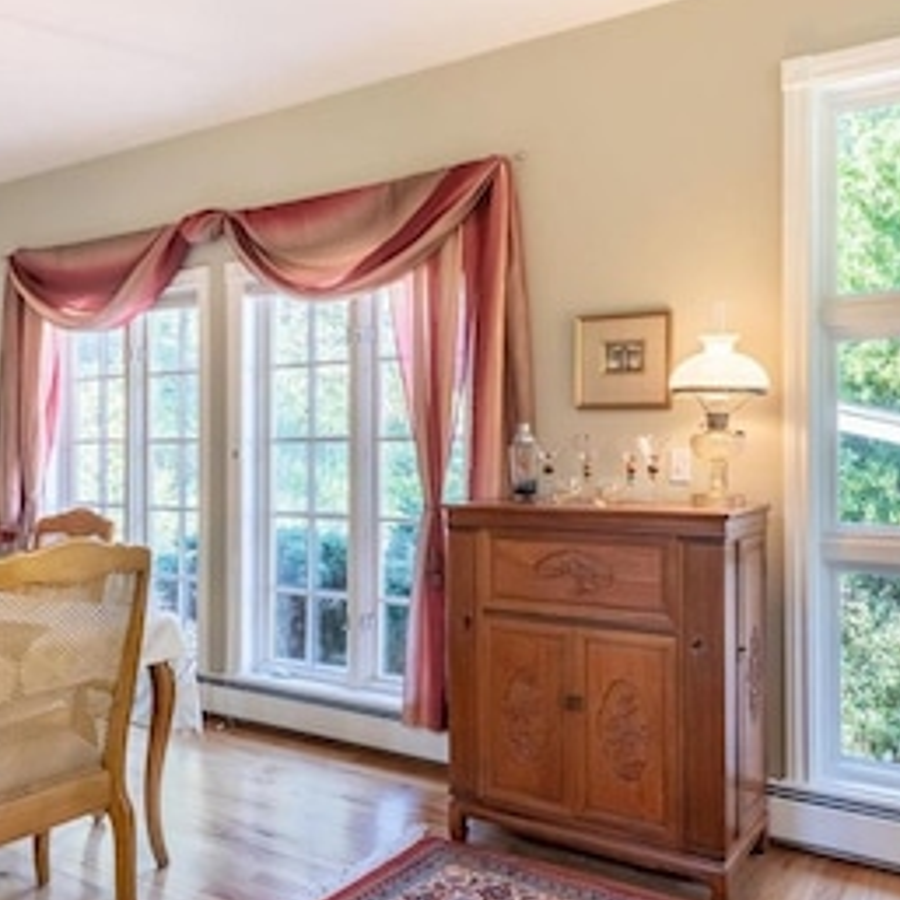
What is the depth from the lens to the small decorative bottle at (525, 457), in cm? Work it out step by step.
Edge pixels: (525, 422), (525, 500)
Real size across the view: about 25.6 cm
Apparent size = 500 - 422 = 78 px
Focal length: about 900 px
Depth = focal length * real size / apparent size = 900 * 25.6 / 78 = 295.4 cm
